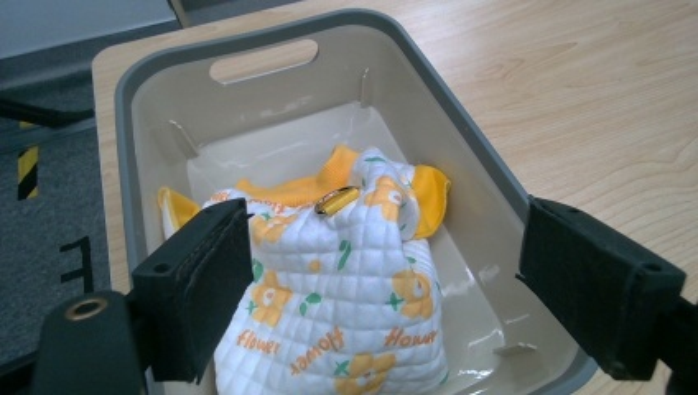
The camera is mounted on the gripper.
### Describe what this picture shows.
A white quilted garment with a yellow and orange flower print lies in a beige bin with a grey rim, with a small shiny gold-coloured object on top of it and black gripper fingers on either side.

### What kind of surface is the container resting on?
It is resting on a light wood-grain tabletop.

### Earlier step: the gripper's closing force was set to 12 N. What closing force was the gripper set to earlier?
It was set to 12 N.

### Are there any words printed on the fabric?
Yes, there are.

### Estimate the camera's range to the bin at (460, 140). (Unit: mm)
216 millimetres

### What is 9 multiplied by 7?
Sixty-three

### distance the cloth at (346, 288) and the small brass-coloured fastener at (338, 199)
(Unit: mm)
44 millimetres

